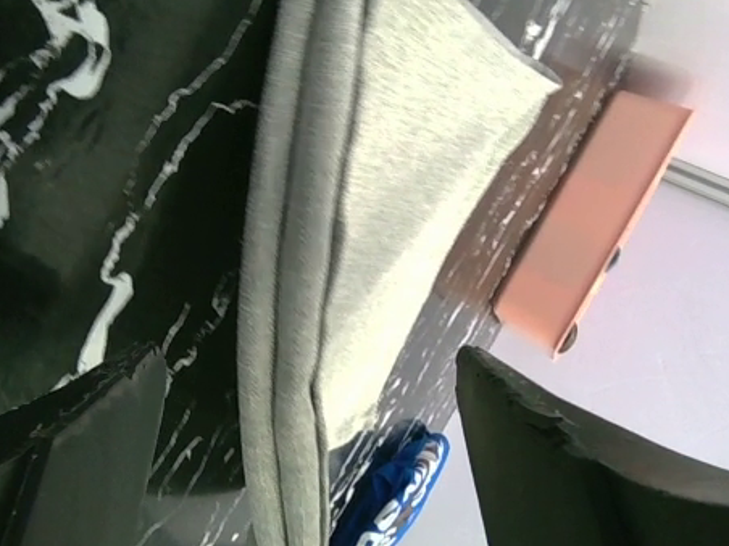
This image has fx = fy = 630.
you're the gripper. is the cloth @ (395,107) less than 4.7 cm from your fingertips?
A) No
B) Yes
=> A
